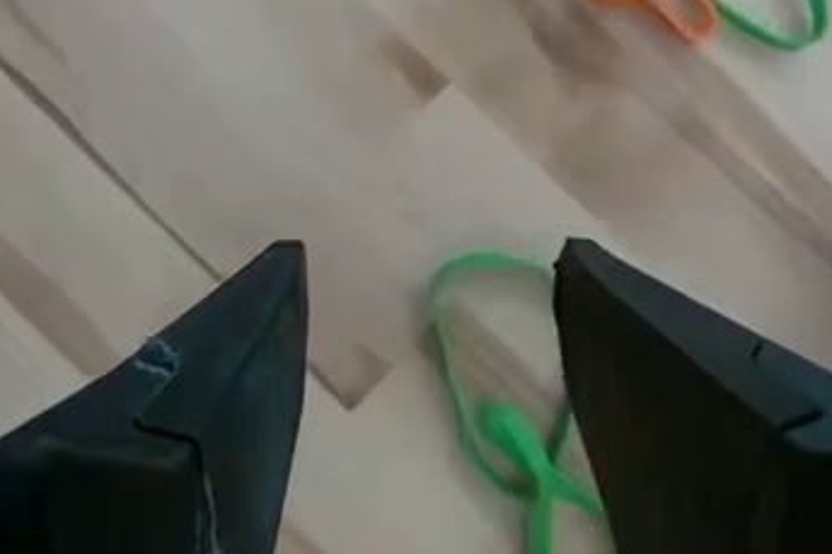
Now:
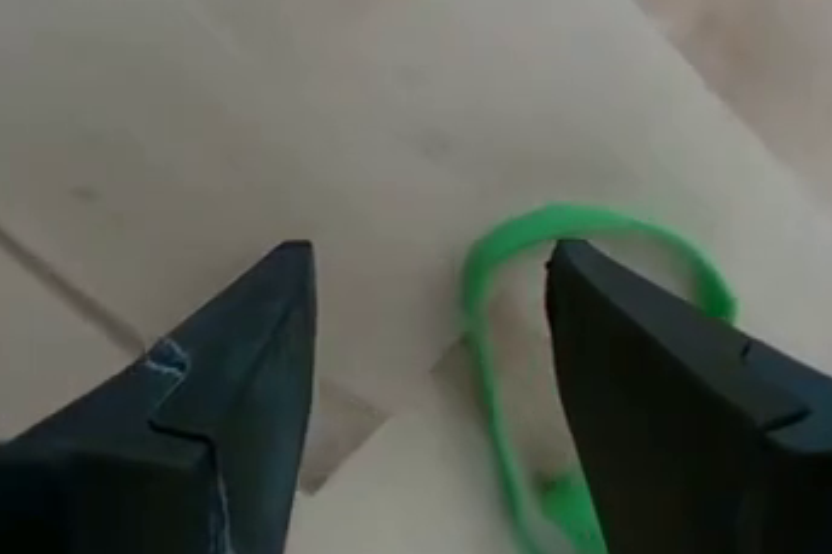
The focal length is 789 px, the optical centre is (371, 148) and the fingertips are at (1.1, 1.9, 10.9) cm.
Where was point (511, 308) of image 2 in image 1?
[464, 309]
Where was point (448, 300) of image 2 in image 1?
[417, 304]
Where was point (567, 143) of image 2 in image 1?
[485, 220]
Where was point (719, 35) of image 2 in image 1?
[568, 163]
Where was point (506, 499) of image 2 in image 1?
[460, 425]
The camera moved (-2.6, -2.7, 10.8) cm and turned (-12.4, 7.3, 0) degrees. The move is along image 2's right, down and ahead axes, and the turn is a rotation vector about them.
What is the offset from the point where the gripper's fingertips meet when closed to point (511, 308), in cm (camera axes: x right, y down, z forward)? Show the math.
In image 1: (464, 309)
Lens distortion: small
Without the rotation = (464, 309) rotated by (12.4, -7.3, 0) degrees = (362, 135)
Shift in y = 135 - 308 = -173 px
Pixels from centre = 135 - 148 = -13 px
Depth = (focal length * move down - pixels from centre * move ahead) / shift = (789 * (-2.7) - (-13) * 10.8) / (-173) = (-2130.3 - (-140.4)) / (-173) = -1989.9 / (-173) = 11.5 cm
Right of the camera = (x - centre x) * depth / focal length = (511 - 371) * 11.5 / 789 = 2.0 cm
Down from the camera = (y - centre y) * depth / focal length = (308 - 148) * 11.5 / 789 = 2.3 cm
Offset = (right, down, depth) - fingertips = (2.0, 2.3, 11.5) - (1.1, 1.9, 10.9) = (0.9, 0.4, 0.6) cm
Would closing now pinch that exact spot? yes
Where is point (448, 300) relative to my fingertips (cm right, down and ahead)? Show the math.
In image 1: (417, 304)
Lens distortion: small
Without the rotation = (417, 304) rotated by (12.4, -7.3, 0) degrees = (316, 131)
Shift in y = 131 - 300 = -169 px
Pixels from centre = 131 - 148 = -17 px
Depth = (focal length * move down - pixels from centre * move ahead) / shift = (789 * (-2.7) - (-17) * 10.8) / (-169) = (-2130.3 - (-183.6)) / (-169) = -1946.7 / (-169) = 11.5 cm
Right of the camera = (x - centre x) * depth / focal length = (448 - 371) * 11.5 / 789 = 1.1 cm
Down from the camera = (y - centre y) * depth / focal length = (300 - 148) * 11.5 / 789 = 2.2 cm
Offset = (right, down, depth) - fingertips = (1.1, 2.2, 11.5) - (1.1, 1.9, 10.9) = (0.0, 0.3, 0.6) cm
Would closing now pinch that exact spot? yes
